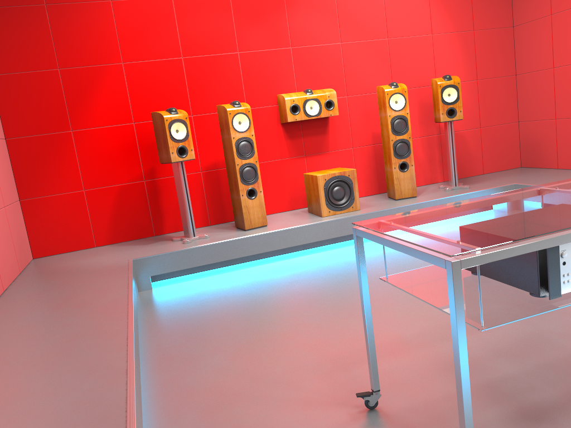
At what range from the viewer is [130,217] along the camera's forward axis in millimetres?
4315

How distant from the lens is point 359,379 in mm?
1998

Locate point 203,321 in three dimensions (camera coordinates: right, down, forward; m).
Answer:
(-0.48, 0.62, 2.88)

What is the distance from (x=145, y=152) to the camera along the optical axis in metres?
4.29

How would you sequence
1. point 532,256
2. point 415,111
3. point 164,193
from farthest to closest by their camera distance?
point 415,111, point 164,193, point 532,256

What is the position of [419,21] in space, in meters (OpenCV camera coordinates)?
(1.33, -1.91, 4.91)

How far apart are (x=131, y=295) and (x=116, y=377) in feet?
3.25

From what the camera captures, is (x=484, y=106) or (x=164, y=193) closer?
(x=164, y=193)

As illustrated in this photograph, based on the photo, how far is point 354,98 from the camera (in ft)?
15.8

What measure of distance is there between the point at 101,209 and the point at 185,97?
3.96 ft

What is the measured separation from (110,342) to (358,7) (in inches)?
153

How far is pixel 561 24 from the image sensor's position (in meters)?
4.68

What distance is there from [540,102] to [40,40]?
15.5 feet

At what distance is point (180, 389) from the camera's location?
2123 millimetres

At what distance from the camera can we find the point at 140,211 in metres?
4.34

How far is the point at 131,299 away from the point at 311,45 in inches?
119

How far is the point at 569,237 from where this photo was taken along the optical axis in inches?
49.6

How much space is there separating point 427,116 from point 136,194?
9.76 feet

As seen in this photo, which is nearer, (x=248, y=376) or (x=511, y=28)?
(x=248, y=376)

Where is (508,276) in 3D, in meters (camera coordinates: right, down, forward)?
(0.65, 0.18, 1.44)

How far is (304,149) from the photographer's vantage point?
4714mm

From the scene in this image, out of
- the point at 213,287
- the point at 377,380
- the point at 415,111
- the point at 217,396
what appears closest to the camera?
the point at 377,380

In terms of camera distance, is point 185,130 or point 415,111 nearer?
point 185,130
